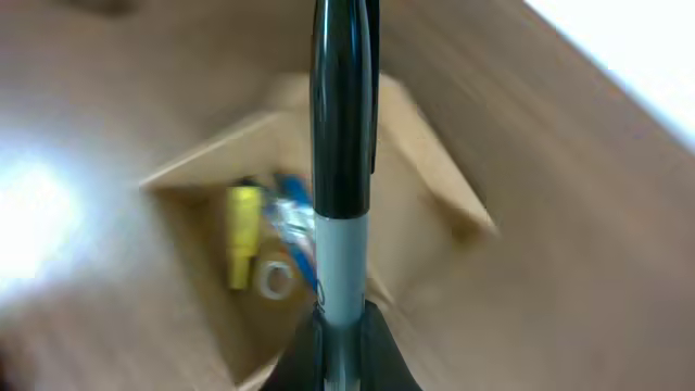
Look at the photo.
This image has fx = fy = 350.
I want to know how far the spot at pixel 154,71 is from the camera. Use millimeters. 436 millimeters
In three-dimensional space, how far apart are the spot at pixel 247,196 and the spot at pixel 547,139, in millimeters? 342 millimeters
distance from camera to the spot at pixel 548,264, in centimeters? 36.5 centimeters
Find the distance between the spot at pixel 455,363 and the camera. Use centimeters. 35.0 centimeters
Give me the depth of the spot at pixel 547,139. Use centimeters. 39.3 centimeters
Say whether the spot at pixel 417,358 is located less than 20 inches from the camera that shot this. yes
